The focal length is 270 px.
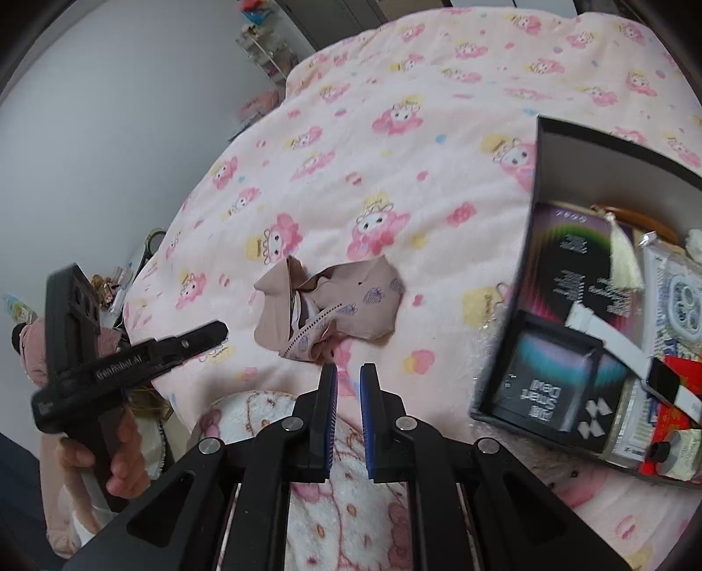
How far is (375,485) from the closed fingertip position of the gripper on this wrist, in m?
0.084

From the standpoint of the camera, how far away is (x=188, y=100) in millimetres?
1356

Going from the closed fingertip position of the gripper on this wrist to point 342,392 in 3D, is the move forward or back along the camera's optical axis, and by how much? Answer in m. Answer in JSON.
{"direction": "forward", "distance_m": 0.111}

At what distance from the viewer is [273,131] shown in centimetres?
54.2

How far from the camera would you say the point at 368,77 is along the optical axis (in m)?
0.523

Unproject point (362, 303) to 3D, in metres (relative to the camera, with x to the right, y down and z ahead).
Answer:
(0.014, 0.003, 0.253)

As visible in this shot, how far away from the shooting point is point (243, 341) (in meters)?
0.339

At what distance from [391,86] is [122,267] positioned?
1.946m

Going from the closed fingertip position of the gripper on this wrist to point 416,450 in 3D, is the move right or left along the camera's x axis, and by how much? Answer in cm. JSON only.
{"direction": "right", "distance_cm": 1.9}

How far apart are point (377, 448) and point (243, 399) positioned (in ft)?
0.557

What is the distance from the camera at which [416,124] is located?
0.336 meters

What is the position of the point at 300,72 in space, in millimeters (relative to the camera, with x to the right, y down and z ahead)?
(-185, -905, 781)

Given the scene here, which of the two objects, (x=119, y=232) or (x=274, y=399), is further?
(x=119, y=232)

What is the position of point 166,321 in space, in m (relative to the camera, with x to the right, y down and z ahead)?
(-0.341, 0.039, 0.428)

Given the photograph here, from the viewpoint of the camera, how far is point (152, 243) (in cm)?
136.9

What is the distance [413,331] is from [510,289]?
0.098m

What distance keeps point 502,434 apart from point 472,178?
0.870ft

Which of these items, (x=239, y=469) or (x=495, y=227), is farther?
(x=495, y=227)

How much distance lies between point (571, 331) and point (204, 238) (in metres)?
0.571

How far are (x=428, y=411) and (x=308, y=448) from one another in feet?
0.494

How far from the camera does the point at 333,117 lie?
508 mm

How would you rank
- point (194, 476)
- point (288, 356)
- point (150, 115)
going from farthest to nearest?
1. point (150, 115)
2. point (288, 356)
3. point (194, 476)

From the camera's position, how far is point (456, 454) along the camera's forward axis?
70 millimetres

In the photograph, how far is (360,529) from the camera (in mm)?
119

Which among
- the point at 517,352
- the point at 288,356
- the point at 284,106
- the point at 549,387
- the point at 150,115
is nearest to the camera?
the point at 549,387

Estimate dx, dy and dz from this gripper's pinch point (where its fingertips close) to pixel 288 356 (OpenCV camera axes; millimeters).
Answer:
(-64, 24, 152)

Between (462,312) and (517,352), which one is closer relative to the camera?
(517,352)
